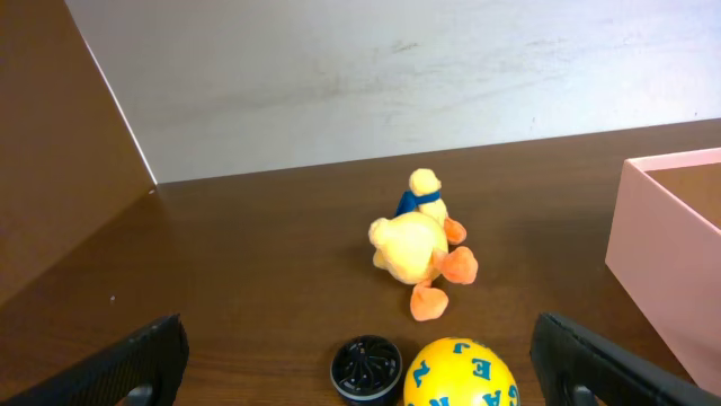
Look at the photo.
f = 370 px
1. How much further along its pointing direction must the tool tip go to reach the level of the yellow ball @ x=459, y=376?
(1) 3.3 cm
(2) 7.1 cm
2
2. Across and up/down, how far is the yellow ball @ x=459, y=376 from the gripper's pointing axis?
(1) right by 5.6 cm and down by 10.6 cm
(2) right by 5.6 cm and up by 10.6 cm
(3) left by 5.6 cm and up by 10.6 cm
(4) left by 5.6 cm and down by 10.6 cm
1
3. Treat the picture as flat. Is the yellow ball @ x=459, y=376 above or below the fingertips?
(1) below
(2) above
1
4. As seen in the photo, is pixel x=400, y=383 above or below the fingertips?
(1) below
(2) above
1
